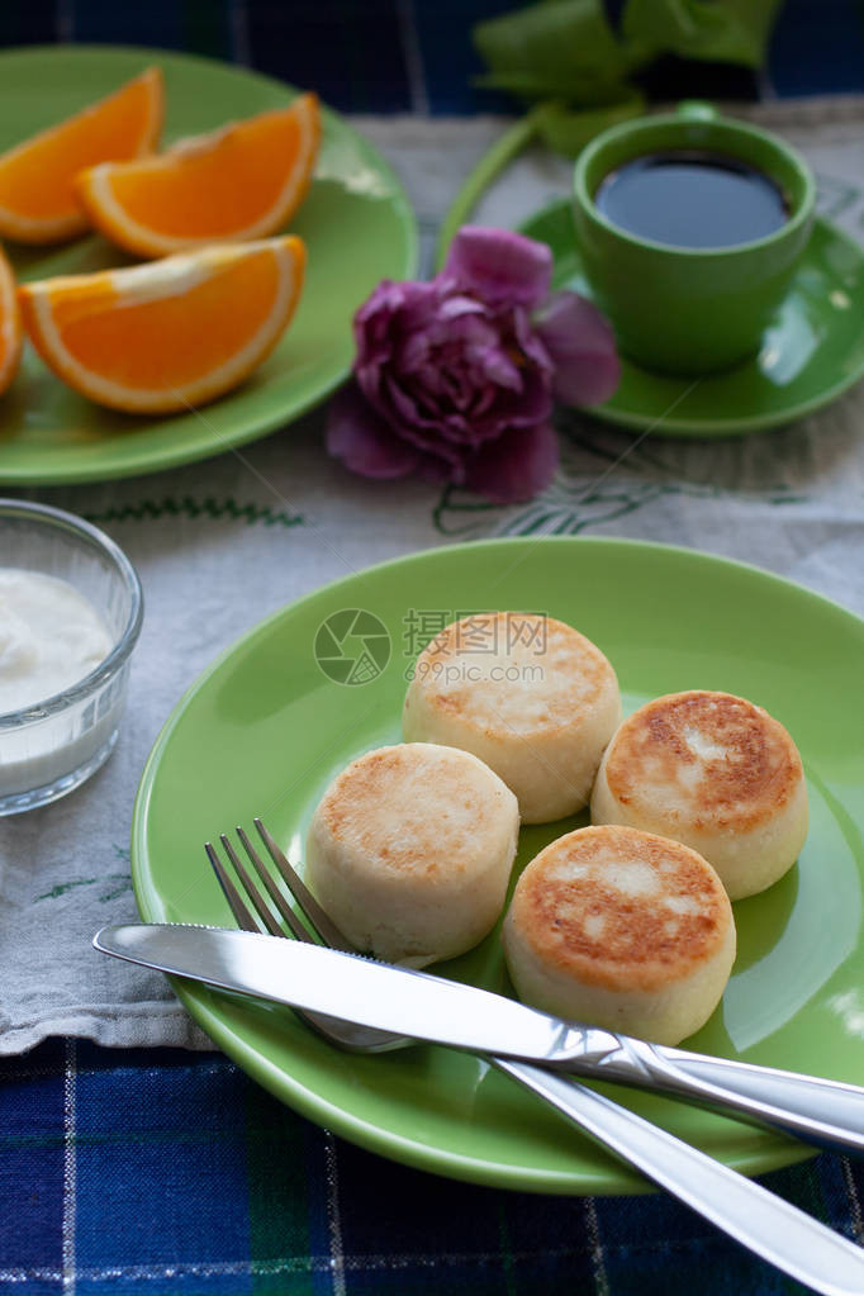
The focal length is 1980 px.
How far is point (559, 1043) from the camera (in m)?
0.40
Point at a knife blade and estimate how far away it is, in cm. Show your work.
Position in the image: (354, 990)
Edge pixels: (101, 931), (615, 1048)
Size in the image = √((615 − 101)² + (1048 − 931)²) = 527 px
Physical size ≈ 10.8 cm
Depth = focal length × physical size / size in the image = 1980 × 10.8 / 527 = 40.6 cm
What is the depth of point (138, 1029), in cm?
43.2
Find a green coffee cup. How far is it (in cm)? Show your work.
Position in the image: (691, 279)
Edge pixels: (686, 373), (693, 103)
Size in the image = √((693 − 686)² + (373 − 103)²) = 270 px
Physical size ≈ 7.6 cm
Depth = focal length × physical size / size in the image = 1980 × 7.6 / 270 = 55.7 cm
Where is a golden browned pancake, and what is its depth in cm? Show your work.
Position in the image: (621, 934)
Edge pixels: (514, 895), (730, 969)
Size in the image = √((730 − 514)² + (969 − 895)²) = 228 px
Physical size ≈ 4.7 cm
Depth = focal length × physical size / size in the image = 1980 × 4.7 / 228 = 40.8 cm
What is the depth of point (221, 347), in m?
0.55
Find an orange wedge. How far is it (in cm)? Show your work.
Position in the image: (166, 324)
Edge pixels: (39, 352), (298, 293)
Size in the image = √((298 − 39)² + (352 − 293)²) = 266 px
Physical size ≈ 7.3 cm
Depth = focal length × physical size / size in the image = 1980 × 7.3 / 266 = 54.3 cm
